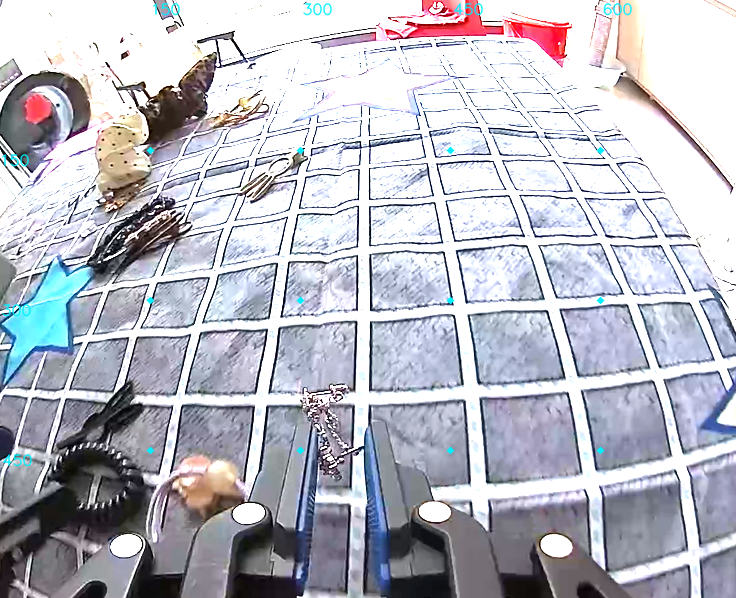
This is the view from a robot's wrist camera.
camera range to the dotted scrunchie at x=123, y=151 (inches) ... 12.0
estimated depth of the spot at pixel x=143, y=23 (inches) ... 58.7
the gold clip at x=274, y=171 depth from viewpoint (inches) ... 10.6
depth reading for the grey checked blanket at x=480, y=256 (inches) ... 7.6
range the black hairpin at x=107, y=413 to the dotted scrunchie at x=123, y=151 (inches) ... 10.1
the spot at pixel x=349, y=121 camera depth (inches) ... 11.9
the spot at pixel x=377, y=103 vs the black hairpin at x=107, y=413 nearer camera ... black hairpin at x=107, y=413
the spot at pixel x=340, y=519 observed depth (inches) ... 5.0
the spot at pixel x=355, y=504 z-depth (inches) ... 5.1
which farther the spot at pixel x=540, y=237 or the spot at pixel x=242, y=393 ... spot at pixel x=540, y=237
